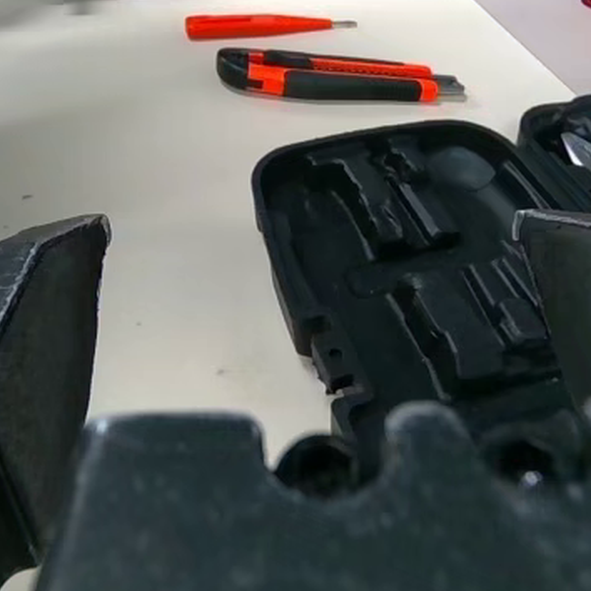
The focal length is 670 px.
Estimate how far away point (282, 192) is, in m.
0.309
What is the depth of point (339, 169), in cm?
32.5
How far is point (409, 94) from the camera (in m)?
0.397
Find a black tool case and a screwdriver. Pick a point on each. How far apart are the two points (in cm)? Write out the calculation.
Black tool case: pixel (408, 289), depth ~ 27.0 cm
Screwdriver: pixel (256, 25), depth ~ 44.7 cm
Offset across the image ~ 17.0 cm
Depth offset = 44.7 - 27.0 = 17.7 cm
Distance = sqrt(offset across the image**2 + depth offset**2) = sqrt(17.0**2 + 17.7**2) = 24.5 cm
